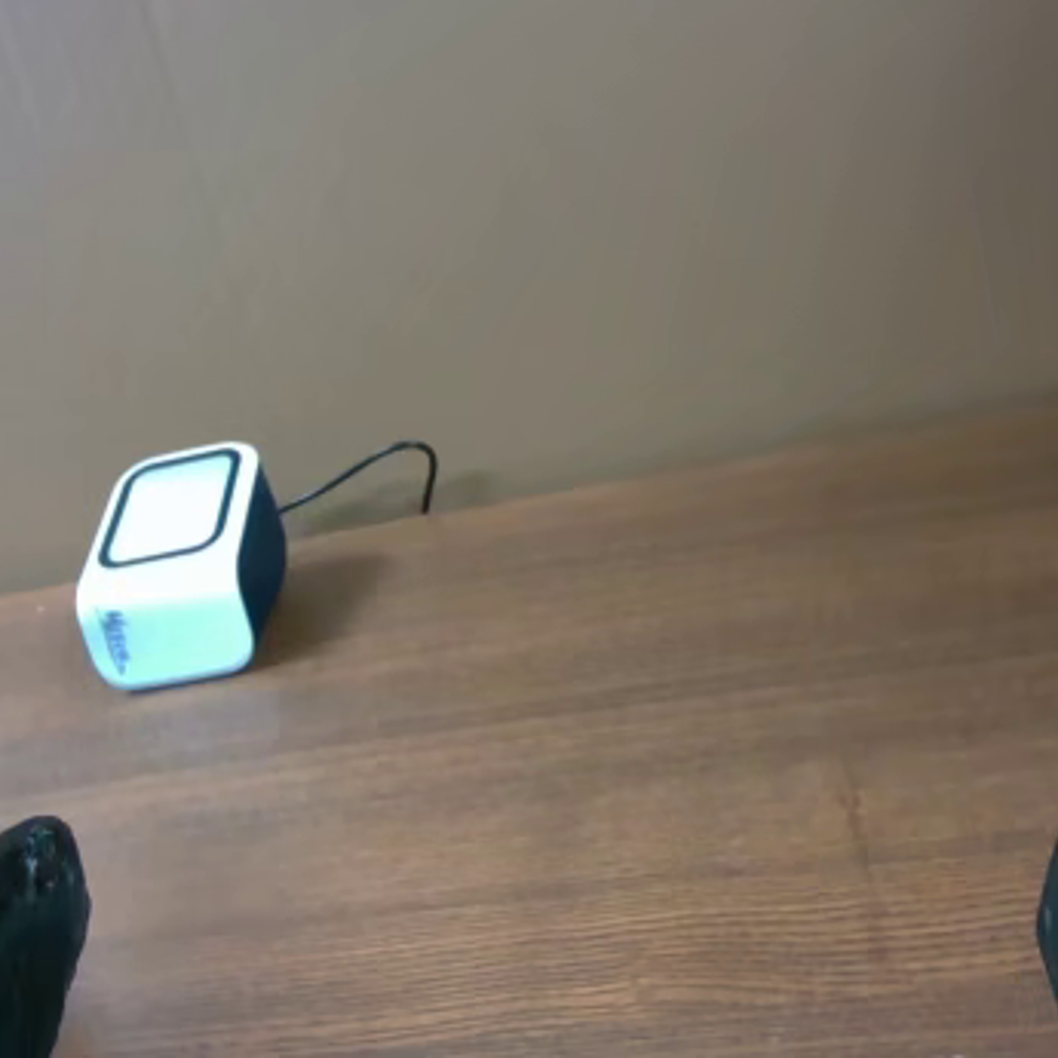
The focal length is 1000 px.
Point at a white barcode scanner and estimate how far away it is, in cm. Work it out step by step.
Location: (188, 553)
Edges: (81, 584), (283, 548)
Size in pixels = sqrt((283 - 81)**2 + (584 - 548)**2) = 205 px
Actual size ~ 10.7 cm
Depth = focal length * actual size / size in pixels = 1000 * 10.7 / 205 = 52.2 cm
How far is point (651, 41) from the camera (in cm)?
54.2
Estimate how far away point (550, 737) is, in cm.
41.6
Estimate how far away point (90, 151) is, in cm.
57.8
